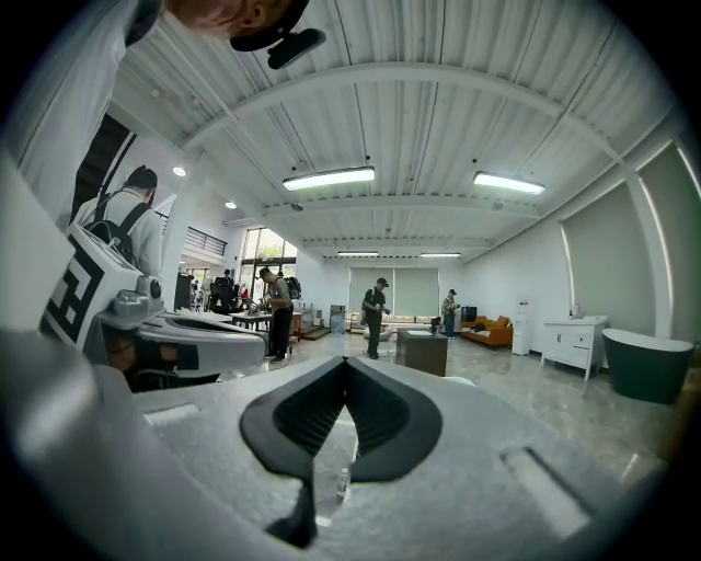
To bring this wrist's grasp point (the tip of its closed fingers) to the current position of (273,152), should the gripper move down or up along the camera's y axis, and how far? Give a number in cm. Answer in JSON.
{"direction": "up", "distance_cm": 164.8}

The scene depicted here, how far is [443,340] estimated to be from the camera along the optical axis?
1564 mm

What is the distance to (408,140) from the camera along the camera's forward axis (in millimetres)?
1488

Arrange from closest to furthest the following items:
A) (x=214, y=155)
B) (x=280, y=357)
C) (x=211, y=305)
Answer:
1. (x=214, y=155)
2. (x=280, y=357)
3. (x=211, y=305)

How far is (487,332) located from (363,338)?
3.460 metres

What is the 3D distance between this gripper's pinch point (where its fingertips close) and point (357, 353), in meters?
3.652

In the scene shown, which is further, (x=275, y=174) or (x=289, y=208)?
(x=289, y=208)

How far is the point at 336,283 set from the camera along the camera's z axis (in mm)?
5340

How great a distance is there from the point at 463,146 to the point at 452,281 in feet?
14.387

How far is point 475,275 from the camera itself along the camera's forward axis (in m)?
4.527

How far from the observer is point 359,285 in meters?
5.354

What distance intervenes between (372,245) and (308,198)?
223.7cm

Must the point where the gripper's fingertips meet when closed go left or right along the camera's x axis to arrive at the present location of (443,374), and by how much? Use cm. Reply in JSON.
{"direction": "right", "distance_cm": 106.3}

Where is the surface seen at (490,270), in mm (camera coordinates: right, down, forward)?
(4070, -235, 3824)

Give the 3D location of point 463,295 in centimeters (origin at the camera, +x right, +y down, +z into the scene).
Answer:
(384.4, 55.6, 474.7)

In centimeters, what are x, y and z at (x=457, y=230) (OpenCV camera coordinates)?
(266.1, -114.8, 346.4)

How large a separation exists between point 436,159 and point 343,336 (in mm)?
4794

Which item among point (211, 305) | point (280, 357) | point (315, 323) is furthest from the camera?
point (315, 323)

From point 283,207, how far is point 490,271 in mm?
5483

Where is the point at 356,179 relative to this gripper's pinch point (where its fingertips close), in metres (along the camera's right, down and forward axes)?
(0.126, -1.239, 1.694)

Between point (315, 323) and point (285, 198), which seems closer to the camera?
point (285, 198)

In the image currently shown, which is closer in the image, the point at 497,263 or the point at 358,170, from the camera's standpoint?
the point at 358,170

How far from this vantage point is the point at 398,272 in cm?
521.7

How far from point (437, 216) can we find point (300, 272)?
170.61 inches

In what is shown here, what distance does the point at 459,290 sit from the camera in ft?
15.704

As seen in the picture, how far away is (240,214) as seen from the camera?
513.1 cm

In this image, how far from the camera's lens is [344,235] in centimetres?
429.0
